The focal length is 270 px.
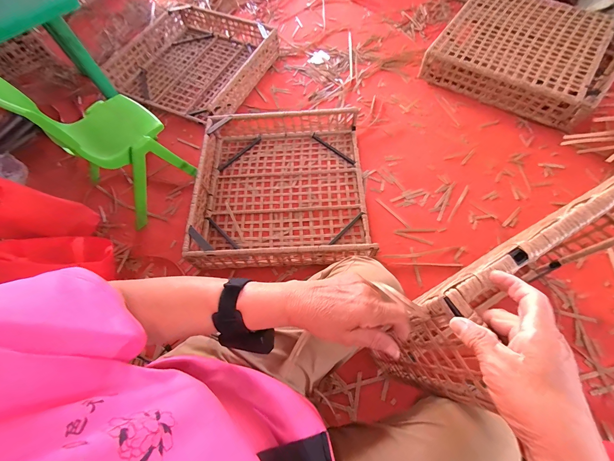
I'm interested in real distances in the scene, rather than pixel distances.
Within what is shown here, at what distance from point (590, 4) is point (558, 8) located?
233mm

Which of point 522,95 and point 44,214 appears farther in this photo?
point 522,95

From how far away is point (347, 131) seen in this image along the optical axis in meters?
1.185

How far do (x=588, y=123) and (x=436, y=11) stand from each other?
3.326 ft

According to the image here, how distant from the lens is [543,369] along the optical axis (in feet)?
0.651

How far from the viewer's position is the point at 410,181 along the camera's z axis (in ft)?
3.558

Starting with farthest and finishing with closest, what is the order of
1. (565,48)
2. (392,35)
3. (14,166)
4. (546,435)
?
1. (392,35)
2. (565,48)
3. (14,166)
4. (546,435)

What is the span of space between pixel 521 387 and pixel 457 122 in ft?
4.200

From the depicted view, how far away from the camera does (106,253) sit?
0.779 m

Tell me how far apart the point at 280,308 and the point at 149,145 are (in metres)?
0.813

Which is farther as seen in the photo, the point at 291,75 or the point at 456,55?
the point at 291,75

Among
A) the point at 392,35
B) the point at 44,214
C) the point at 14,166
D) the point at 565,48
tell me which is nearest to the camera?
the point at 44,214

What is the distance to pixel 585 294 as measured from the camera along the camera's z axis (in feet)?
2.877

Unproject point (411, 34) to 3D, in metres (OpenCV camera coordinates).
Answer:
(0.578, -1.087, 1.487)

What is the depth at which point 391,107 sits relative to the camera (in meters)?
1.258

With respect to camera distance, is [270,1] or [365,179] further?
[270,1]

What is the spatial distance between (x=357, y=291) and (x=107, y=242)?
31.86 inches

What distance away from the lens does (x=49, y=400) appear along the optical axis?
6.98 inches

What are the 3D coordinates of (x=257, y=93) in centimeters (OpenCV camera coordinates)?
(-23.7, -65.0, 127.5)

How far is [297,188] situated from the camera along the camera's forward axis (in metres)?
1.090

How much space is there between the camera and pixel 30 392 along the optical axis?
0.544ft

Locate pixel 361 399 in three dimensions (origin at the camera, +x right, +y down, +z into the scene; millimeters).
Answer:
(157, 487, 776)

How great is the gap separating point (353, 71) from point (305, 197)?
2.527ft
